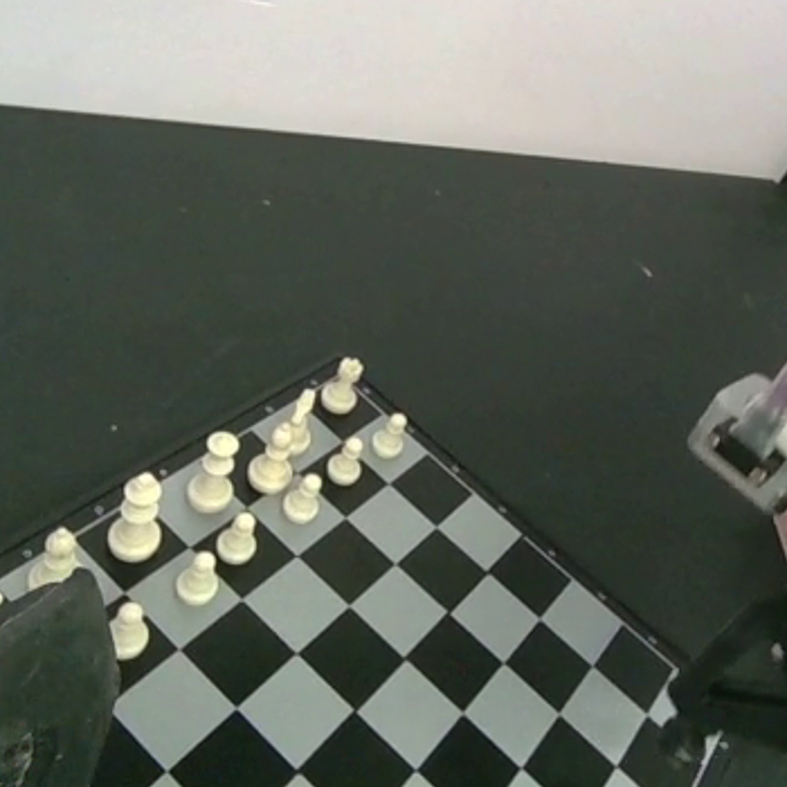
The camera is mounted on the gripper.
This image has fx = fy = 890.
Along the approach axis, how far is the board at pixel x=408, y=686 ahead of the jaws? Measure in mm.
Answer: 187
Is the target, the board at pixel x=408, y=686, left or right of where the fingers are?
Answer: left
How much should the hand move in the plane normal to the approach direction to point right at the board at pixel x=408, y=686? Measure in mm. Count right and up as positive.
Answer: [-46, -212]
